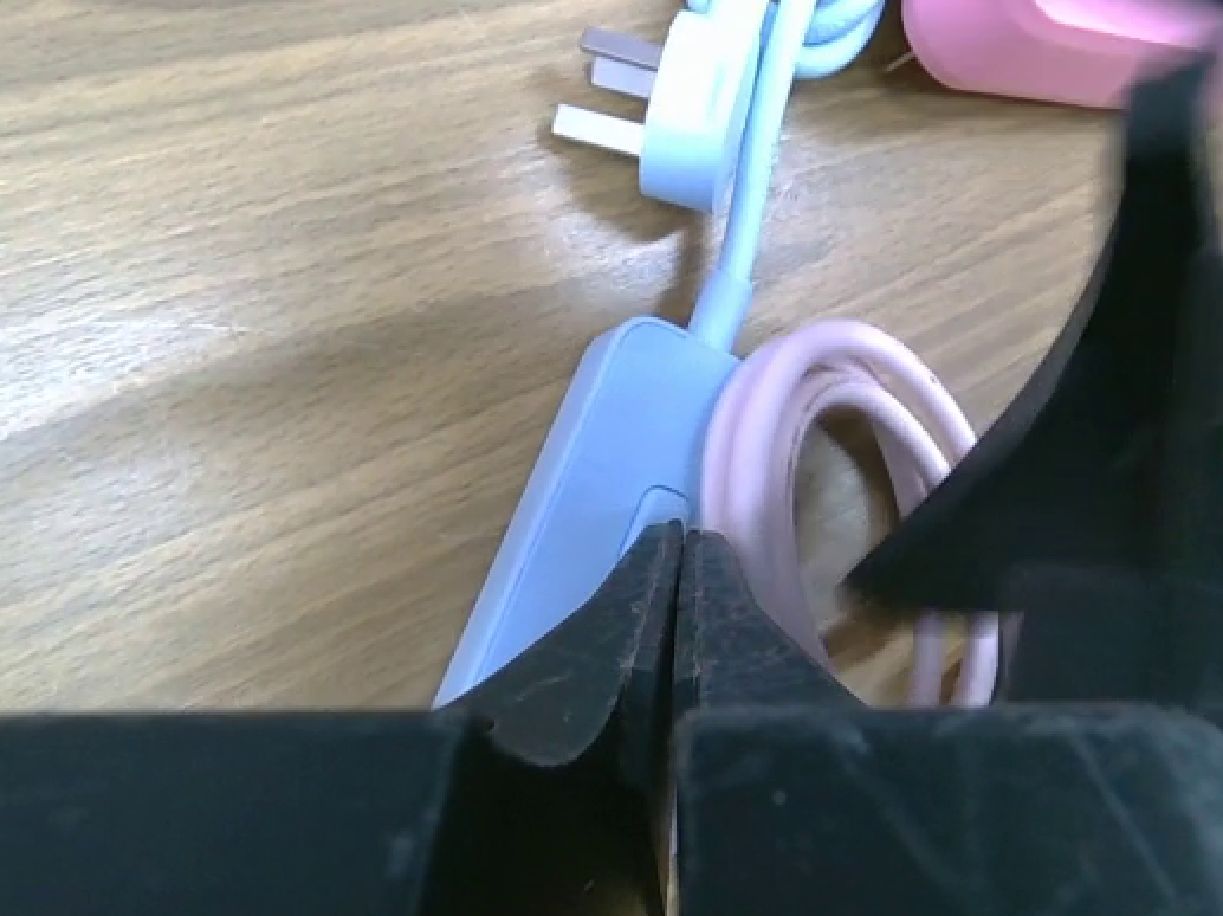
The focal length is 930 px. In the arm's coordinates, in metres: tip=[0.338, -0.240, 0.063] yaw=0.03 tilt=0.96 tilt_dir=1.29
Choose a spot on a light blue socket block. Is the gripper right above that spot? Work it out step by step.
Light blue socket block: at (616, 467)
Where the gripper would land: (594, 522)
Gap right in the image: about -0.004 m
Gap up in the image: about 0.012 m
Image right, in the arm's axes = (cos(yaw), sin(yaw)) = (cos(0.03), sin(0.03)) = (1.000, 0.030)
Image up, in the arm's axes = (-sin(yaw), cos(yaw)) = (-0.030, 1.000)
Move = gap right * image right + gap up * image up = -0.004 * (1.000, 0.030) + 0.012 * (-0.030, 1.000) = (-0.004, 0.012) m
Goal = tip + move = (0.338, -0.240) + (-0.004, 0.012) = (0.334, -0.228) m
Distance to move = sqrt((-0.004)^2 + 0.012^2) = 0.013 m
Lined up (within 0.02 m)? 0.013 < 0.02, so yes
